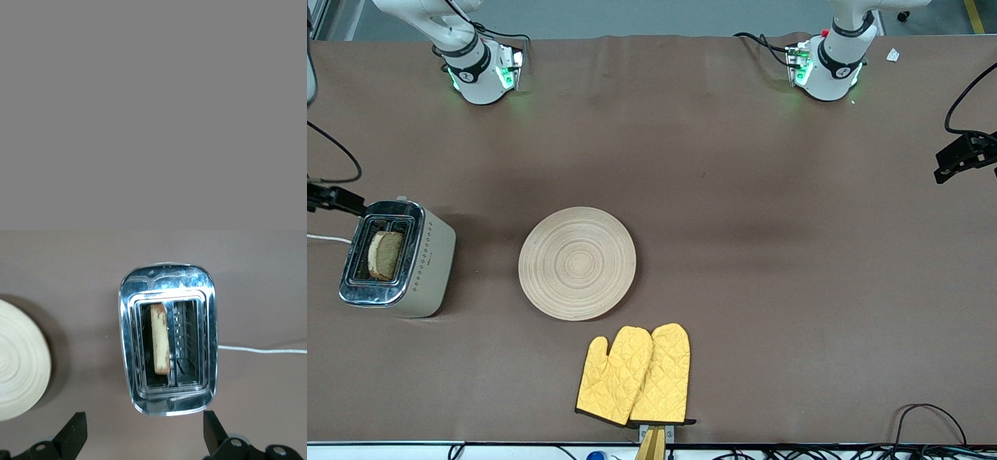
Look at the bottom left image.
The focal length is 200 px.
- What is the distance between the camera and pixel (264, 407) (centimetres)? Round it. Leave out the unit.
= 54
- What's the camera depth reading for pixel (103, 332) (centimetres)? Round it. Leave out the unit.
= 49
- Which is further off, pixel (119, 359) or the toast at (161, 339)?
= pixel (119, 359)
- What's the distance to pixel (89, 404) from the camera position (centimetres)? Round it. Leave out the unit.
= 53
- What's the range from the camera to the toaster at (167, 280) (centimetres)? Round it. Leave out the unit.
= 29
